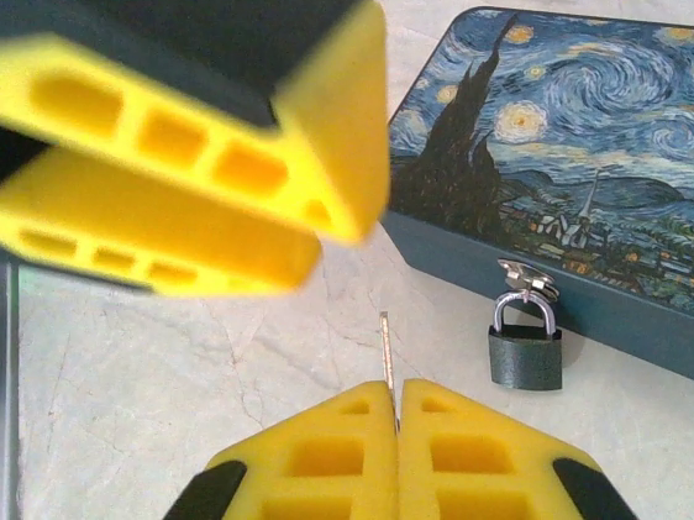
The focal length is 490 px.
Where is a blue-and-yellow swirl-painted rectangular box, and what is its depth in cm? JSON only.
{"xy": [593, 163], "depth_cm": 19.0}
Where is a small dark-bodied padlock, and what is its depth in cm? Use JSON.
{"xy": [525, 357], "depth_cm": 21.2}
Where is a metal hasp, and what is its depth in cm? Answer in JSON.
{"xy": [530, 279], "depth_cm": 19.3}
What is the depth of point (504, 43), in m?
0.236
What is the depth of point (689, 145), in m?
0.181
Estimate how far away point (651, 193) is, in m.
0.177
